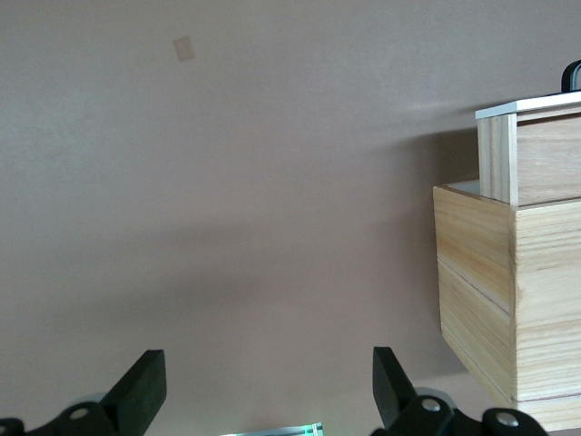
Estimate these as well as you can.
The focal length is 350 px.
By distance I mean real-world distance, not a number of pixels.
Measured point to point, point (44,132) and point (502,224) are 61.0 centimeters apart.
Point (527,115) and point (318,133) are 25.9 centimeters apart.
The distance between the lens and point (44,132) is 50.8 centimeters.
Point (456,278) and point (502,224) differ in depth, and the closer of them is point (502,224).
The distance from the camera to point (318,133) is 51.3 centimeters.
